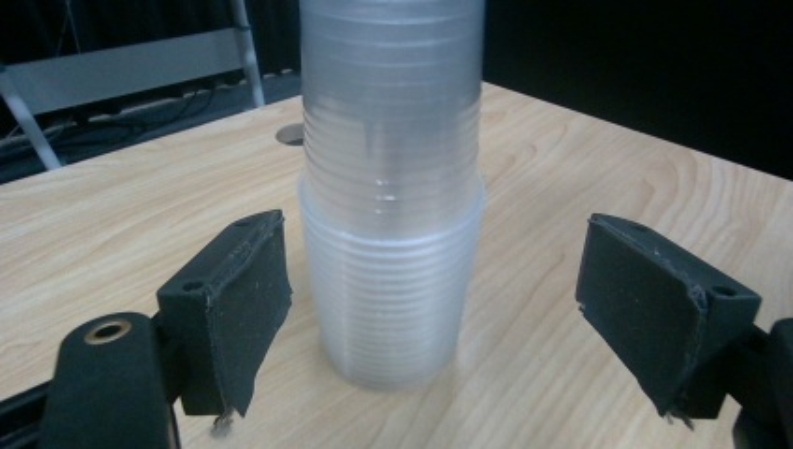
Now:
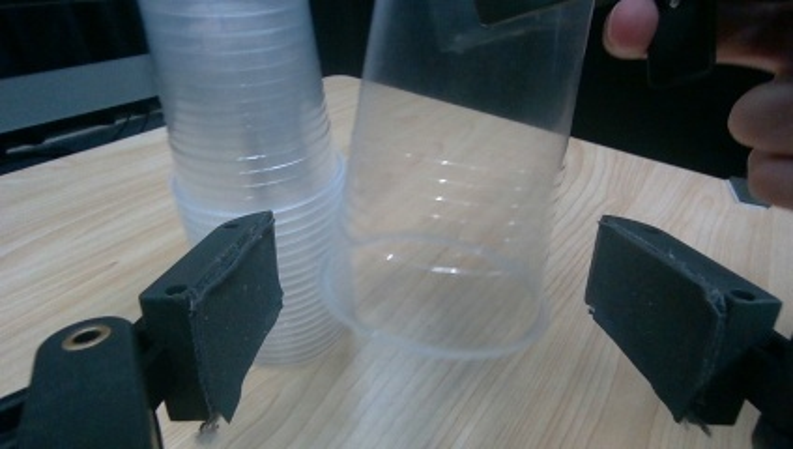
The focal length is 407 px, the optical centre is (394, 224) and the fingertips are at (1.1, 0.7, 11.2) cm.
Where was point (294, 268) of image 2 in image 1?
[416, 299]
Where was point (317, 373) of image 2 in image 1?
[423, 401]
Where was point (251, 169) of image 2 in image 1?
[387, 194]
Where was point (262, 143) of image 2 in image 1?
[404, 168]
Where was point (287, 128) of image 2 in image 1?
[433, 154]
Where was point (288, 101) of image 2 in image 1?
[440, 124]
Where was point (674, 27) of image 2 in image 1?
out of view
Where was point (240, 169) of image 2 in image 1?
[376, 192]
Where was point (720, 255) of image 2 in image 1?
out of view
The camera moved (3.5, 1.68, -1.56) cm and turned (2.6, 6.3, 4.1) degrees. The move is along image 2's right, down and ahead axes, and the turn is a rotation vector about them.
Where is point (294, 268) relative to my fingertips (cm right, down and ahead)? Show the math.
Match in image 1: (416, 299)
Lens distortion: small
Without the rotation = (416, 299) rotated by (-2.6, -6.3, -4.1) degrees = (377, 318)
Disparity in x = 377 - 294 = 83 px
Pixels from centre = 377 - 394 = -17 px
Depth = (focal length × move right - pixels from centre × move ahead) / disparity = (407 × 3.5 - (-17) × (-1.56)) / 83 = (1424.5 - 26.52) / 83 = 1397.98 / 83 = 16.8 cm
Right of the camera = (x - centre x) × depth / focal length = (294 - 394) × 16.8 / 407 = -4.1 cm
Down from the camera = (y - centre y) × depth / focal length = (268 - 224) × 16.8 / 407 = 1.8 cm
Offset = (right, down, depth) - fingertips = (-4.1, 1.8, 16.8) - (1.1, 0.7, 11.2) = (-5.2, 1.1, 5.6) cm
Between the fingers? no
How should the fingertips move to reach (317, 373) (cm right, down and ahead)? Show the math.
Match in image 1: (423, 401)
Lens distortion: small
Without the rotation = (423, 401) rotated by (-2.6, -6.3, -4.1) degrees = (392, 422)
Disparity in x = 392 - 317 = 75 px
Pixels from centre = 392 - 394 = -2 px
Depth = (focal length × move right - pixels from centre × move ahead) / disparity = (407 × 3.5 - (-2) × (-1.56)) / 75 = (1424.5 - 3.12) / 75 = 1421.38 / 75 = 19.0 cm
Right of the camera = (x - centre x) × depth / focal length = (317 - 394) × 19.0 / 407 = -3.6 cm
Down from the camera = (y - centre y) × depth / focal length = (373 - 224) × 19.0 / 407 = 7.0 cm
Offset = (right, down, depth) - fingertips = (-3.6, 7.0, 19.0) - (1.1, 0.7, 11.2) = (-4.7, 6.3, 7.8) cm
Between the fingers? no
